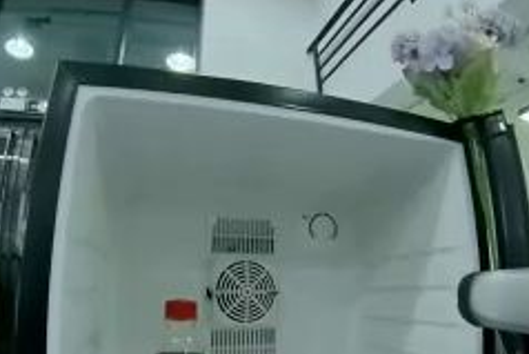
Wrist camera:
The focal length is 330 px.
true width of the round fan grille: 8 cm
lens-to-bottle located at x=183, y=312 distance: 29 cm
